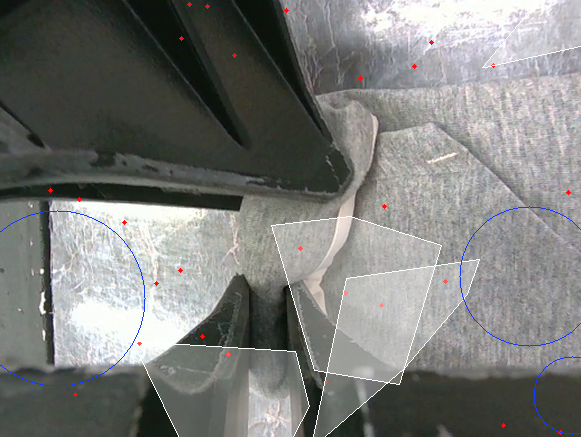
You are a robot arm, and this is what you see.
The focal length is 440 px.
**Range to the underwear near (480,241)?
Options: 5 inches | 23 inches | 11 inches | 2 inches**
5 inches

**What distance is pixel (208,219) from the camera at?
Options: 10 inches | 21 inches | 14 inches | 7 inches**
7 inches

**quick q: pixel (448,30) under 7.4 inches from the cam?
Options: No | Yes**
Yes

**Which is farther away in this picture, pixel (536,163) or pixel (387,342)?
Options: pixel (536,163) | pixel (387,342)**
pixel (387,342)

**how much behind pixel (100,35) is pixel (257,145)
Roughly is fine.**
1 inch

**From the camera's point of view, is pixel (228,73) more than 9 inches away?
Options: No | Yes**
No

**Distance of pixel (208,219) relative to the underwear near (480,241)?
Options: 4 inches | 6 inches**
4 inches

